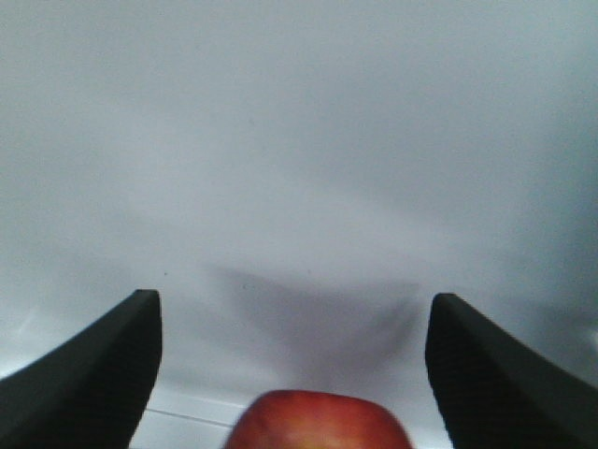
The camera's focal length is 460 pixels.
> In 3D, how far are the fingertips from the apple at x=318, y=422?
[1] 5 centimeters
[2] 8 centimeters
[1] 5 centimeters
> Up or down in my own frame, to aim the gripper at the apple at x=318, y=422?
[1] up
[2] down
[2] down
